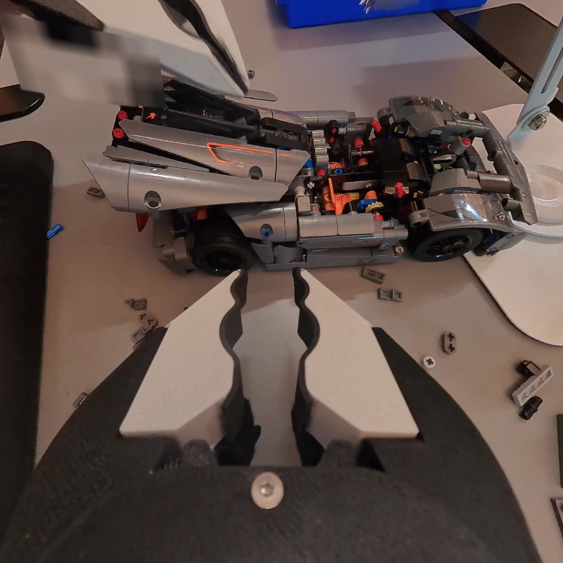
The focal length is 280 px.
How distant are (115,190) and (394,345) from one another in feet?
0.503

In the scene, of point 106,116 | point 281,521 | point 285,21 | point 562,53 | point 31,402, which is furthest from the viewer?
point 285,21

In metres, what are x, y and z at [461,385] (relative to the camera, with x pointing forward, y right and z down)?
(0.179, 0.116, 0.068)

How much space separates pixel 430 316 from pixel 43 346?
0.283 meters

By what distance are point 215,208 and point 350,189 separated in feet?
0.322

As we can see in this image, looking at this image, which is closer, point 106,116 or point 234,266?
point 234,266

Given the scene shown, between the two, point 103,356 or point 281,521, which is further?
point 103,356

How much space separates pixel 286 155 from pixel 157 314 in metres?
0.144

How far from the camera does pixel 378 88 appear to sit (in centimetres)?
33.3

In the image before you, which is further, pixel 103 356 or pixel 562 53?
pixel 562 53

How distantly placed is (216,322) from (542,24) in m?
0.563

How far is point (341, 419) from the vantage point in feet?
0.210

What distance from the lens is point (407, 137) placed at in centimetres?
21.6

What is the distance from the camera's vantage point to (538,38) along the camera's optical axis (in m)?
0.368

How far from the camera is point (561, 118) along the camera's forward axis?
1.001 feet

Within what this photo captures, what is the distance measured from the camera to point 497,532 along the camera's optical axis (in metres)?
0.047

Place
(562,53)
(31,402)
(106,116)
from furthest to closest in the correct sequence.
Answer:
(106,116)
(562,53)
(31,402)

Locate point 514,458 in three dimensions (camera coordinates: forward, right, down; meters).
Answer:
(0.159, 0.134, 0.103)

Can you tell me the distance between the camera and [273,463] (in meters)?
0.159

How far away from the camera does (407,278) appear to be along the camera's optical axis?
21.7 centimetres

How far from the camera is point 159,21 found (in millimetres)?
129

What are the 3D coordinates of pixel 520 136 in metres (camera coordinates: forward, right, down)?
(0.277, 0.222, -0.133)

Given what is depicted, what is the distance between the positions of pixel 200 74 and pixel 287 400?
189 mm
